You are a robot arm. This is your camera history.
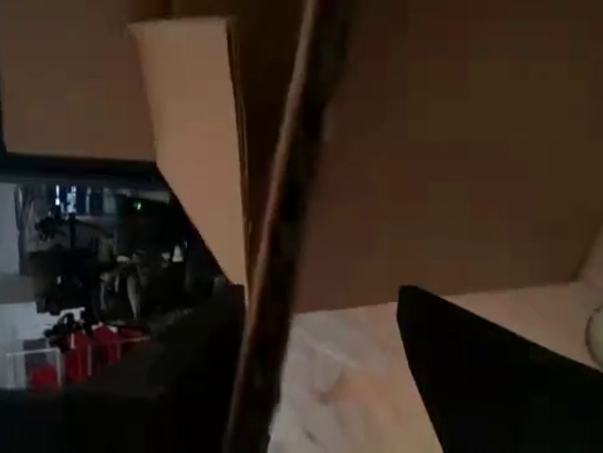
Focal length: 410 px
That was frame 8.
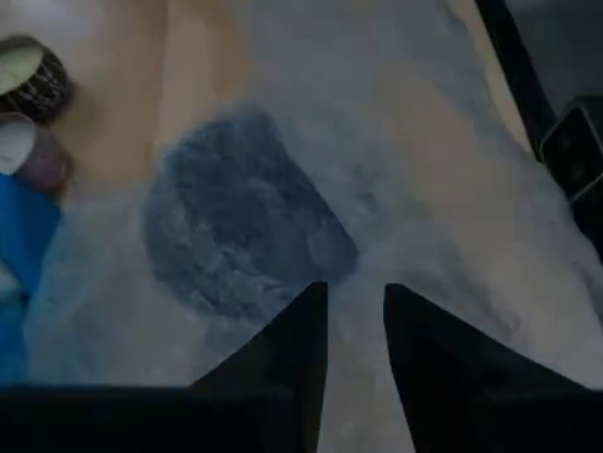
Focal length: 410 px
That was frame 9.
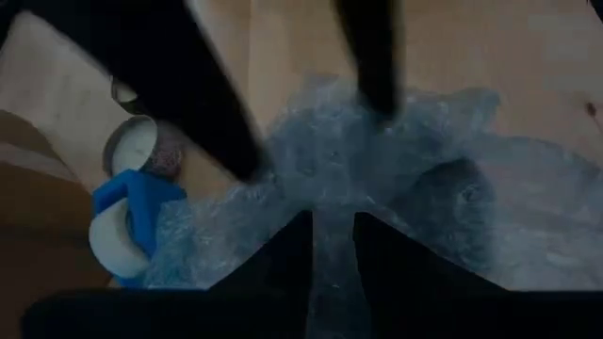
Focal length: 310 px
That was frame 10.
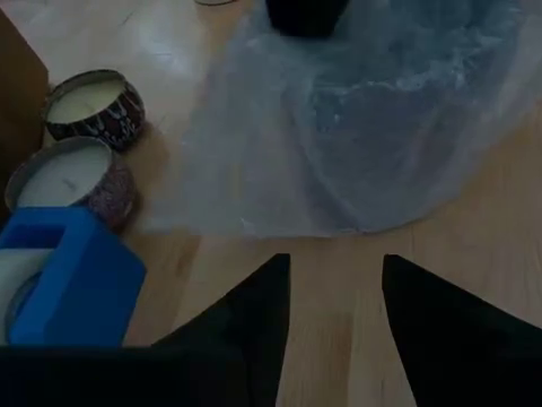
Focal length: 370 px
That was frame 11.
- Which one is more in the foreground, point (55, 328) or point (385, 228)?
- Point (55, 328).
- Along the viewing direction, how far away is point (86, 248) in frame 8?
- About 288.2 centimeters.
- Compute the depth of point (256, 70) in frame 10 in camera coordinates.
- About 28.0 centimeters.
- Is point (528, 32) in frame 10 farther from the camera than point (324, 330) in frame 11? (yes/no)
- Yes.
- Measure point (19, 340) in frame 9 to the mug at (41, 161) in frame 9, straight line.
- About 11.7 centimeters.
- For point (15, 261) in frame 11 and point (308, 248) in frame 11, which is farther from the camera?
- Point (308, 248) in frame 11.
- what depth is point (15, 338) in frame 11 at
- About 13.4 centimeters.
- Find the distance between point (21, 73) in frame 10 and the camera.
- About 44.1 centimeters.
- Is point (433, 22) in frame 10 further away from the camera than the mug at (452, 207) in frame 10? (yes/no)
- Yes.
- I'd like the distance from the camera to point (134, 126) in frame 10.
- About 26.5 centimeters.
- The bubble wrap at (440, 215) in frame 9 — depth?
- About 23.8 centimeters.
